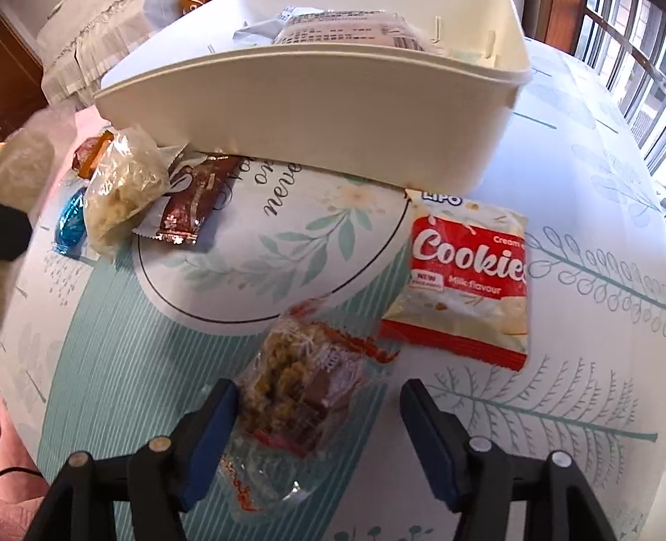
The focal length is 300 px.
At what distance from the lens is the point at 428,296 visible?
12.0 centimetres

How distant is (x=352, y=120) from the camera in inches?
5.04

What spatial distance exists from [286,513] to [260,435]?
1.93 inches

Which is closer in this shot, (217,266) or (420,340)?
(420,340)

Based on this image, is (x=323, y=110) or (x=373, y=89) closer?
(x=373, y=89)

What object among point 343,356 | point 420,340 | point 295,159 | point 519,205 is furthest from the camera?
point 295,159

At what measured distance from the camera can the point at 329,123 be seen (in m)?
0.136

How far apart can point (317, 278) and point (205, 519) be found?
14.1 centimetres

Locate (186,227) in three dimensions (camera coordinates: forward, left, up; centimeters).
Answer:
(16.3, 8.5, 2.7)

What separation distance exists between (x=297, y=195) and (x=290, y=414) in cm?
12.4

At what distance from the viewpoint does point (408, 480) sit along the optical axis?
4.11 inches

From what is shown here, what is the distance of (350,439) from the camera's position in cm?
11.6

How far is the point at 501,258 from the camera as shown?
0.125m

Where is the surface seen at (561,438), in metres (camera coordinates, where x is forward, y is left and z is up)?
(0.097, -0.111, -0.075)

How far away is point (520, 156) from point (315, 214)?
5.74 inches

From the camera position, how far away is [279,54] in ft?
0.334

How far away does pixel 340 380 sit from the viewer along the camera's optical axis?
10.0 centimetres

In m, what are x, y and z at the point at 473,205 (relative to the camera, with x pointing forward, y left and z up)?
(0.137, -0.070, 0.034)

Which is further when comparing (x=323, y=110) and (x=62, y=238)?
(x=62, y=238)

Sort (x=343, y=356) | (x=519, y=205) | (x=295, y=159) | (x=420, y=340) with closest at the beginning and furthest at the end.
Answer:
1. (x=343, y=356)
2. (x=420, y=340)
3. (x=519, y=205)
4. (x=295, y=159)

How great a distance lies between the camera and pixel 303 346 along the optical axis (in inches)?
4.24

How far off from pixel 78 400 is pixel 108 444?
4.6 centimetres

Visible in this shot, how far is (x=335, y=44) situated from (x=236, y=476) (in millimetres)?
187
